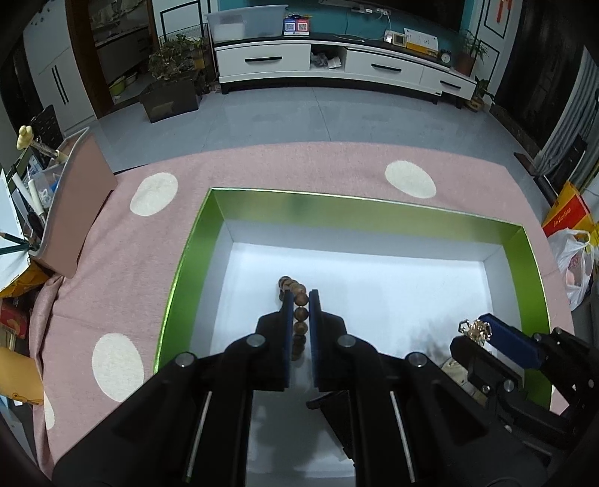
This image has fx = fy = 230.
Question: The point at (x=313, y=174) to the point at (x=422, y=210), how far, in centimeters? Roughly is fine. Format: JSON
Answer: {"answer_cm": 14}

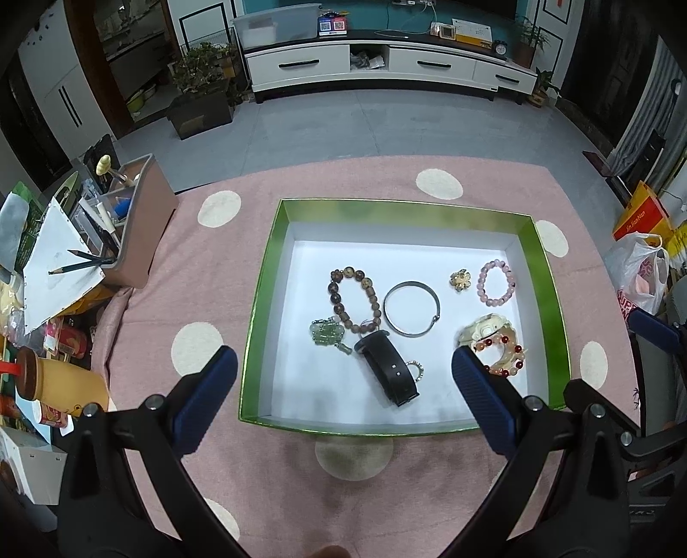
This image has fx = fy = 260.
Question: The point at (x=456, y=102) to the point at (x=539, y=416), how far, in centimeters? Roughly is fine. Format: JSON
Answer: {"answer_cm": 189}

